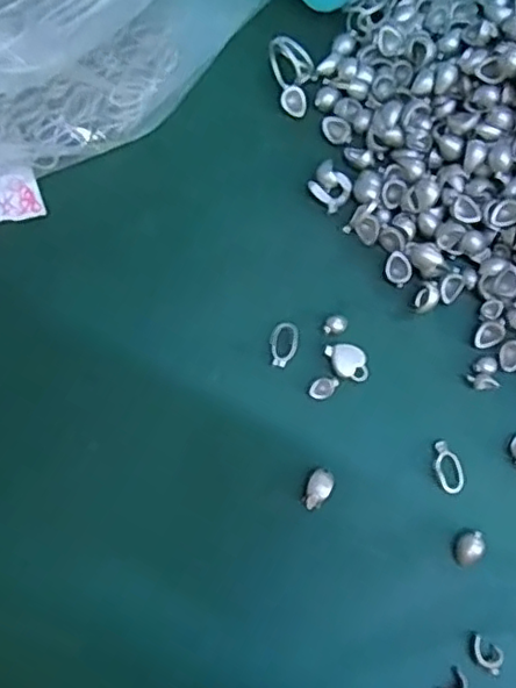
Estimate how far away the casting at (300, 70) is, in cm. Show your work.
Edges: (281, 35), (301, 118)
Physical span ≈ 3.5 cm
Apparent span = √((301 − 281)² + (118 − 35)²) = 85 px
Focal length ≈ 700 px
Distance from the camera = focal length × physical span / apparent span = 700 × 3.5 / 85 = 28.8 cm
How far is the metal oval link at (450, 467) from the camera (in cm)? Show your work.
Edges: (440, 440), (454, 495)
Physical span ≈ 2.2 cm
Apparent span = √((454 − 440)² + (495 − 440)²) = 57 px
Distance from the camera = focal length × physical span / apparent span = 700 × 2.2 / 57 = 27.0 cm
